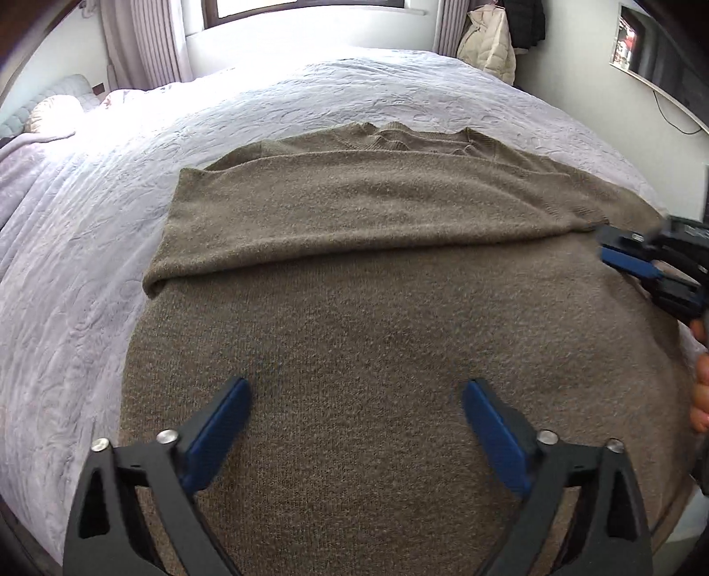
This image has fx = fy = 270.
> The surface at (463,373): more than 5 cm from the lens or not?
Yes
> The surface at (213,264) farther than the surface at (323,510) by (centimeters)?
Roughly 5.8 cm.
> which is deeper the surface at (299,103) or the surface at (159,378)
That's the surface at (299,103).
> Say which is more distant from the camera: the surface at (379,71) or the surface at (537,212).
The surface at (379,71), it's more distant.
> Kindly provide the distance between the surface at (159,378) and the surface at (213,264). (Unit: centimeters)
approx 6.9 cm
